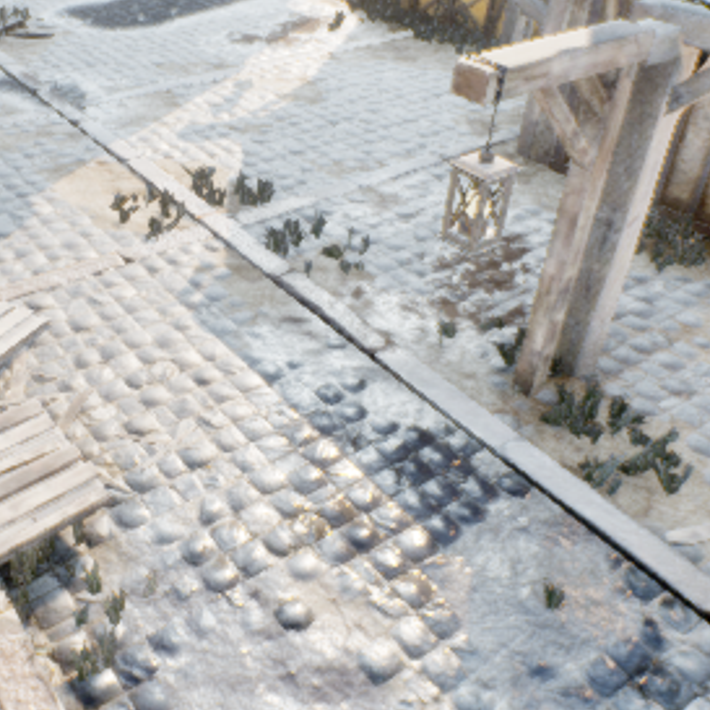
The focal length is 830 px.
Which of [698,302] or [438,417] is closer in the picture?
[438,417]

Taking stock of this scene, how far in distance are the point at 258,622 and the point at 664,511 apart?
3.02 m

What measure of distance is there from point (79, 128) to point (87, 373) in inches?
206

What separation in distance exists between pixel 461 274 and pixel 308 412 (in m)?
2.69

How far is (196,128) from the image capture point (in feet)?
36.2

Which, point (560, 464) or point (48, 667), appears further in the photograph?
point (560, 464)

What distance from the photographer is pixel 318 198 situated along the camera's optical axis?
381 inches

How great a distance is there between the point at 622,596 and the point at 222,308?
13.2ft

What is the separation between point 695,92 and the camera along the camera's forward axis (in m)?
5.89

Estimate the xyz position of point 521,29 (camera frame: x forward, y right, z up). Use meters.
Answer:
(13.85, 2.62, 5.34)

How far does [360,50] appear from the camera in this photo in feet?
46.4

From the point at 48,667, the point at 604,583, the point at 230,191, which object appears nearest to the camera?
the point at 48,667

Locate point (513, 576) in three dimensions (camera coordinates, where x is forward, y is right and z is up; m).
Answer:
(5.79, 0.97, -1.40)

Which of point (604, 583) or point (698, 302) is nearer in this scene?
point (604, 583)

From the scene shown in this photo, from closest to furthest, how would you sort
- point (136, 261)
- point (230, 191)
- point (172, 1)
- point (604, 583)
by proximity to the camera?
1. point (604, 583)
2. point (136, 261)
3. point (230, 191)
4. point (172, 1)

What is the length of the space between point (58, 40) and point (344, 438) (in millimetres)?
10658

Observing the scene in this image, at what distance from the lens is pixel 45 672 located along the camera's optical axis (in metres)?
4.59

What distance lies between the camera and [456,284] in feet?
27.9

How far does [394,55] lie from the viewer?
14.0m

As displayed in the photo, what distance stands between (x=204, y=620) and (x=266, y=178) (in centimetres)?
614

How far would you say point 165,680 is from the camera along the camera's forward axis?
485 centimetres

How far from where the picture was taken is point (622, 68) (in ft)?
18.2

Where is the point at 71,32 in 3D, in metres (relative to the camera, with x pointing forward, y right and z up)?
(14.01, -5.13, 5.85)
